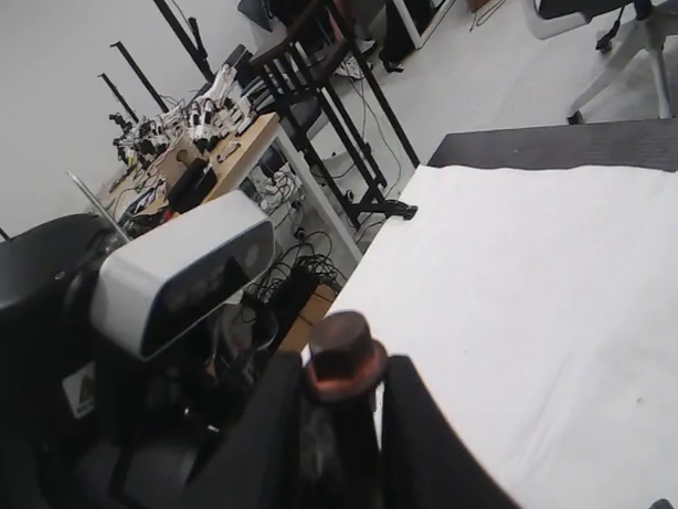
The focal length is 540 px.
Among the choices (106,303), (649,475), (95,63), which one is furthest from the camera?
(95,63)

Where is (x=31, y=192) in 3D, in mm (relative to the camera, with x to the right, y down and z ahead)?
(-1663, -336, 3043)

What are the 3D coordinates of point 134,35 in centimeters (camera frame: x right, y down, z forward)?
(-117.2, -125.2, 317.3)

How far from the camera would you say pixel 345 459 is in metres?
0.118

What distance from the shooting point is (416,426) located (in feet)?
0.316

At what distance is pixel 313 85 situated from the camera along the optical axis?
6.366 feet

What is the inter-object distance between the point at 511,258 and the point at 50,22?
10.479ft

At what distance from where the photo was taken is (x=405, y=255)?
2.355ft

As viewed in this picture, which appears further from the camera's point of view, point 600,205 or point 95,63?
point 95,63

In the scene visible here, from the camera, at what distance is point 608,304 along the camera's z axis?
0.472 metres

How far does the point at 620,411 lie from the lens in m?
0.406

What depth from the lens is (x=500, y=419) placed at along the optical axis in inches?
18.31

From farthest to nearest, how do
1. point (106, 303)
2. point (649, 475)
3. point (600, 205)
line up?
point (600, 205) → point (649, 475) → point (106, 303)

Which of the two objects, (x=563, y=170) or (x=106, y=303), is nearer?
(x=106, y=303)

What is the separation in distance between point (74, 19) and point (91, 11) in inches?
3.93

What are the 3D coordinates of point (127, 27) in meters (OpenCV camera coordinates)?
(-1.201, -1.293, 3.149)

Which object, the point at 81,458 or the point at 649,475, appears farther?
the point at 649,475

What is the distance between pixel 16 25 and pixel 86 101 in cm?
48.7

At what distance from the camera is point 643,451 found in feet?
1.238

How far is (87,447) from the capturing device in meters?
0.184

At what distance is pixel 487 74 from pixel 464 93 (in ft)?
0.446

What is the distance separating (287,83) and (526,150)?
1481mm

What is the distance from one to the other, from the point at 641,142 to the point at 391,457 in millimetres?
581
